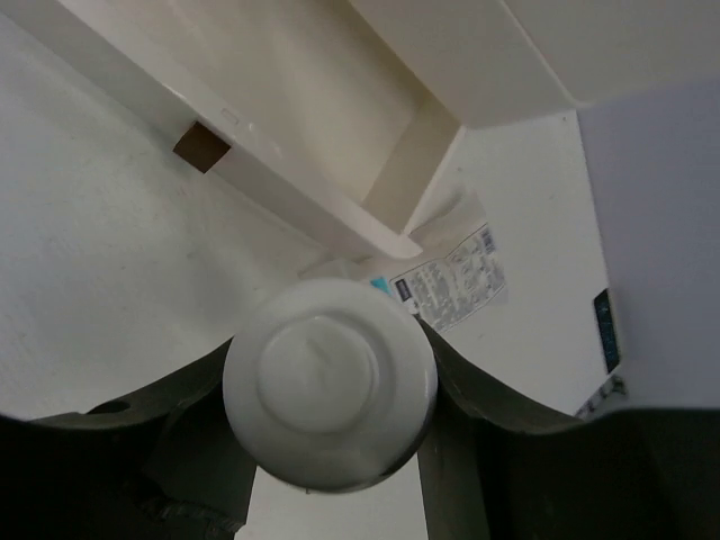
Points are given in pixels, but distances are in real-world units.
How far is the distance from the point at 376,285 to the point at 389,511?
0.697 ft

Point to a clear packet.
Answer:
[455,275]

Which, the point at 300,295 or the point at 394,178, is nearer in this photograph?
the point at 300,295

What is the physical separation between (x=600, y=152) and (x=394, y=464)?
1.591 feet

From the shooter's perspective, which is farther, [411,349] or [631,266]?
[631,266]

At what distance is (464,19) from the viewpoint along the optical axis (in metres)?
0.207

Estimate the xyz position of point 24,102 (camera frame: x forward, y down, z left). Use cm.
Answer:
(22.1, -8.8, 17.0)

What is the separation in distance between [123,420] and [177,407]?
1.1 centimetres

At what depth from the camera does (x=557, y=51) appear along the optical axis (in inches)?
7.80

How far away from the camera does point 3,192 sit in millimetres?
220

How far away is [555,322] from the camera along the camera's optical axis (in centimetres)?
47.6

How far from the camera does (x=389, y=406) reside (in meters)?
0.081

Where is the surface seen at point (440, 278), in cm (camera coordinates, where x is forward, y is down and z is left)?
(31.6, 0.1, -5.7)

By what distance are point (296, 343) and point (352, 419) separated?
17 millimetres

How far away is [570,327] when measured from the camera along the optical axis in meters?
0.492

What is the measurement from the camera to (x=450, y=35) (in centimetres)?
22.0

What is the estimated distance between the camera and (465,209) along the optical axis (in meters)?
0.347
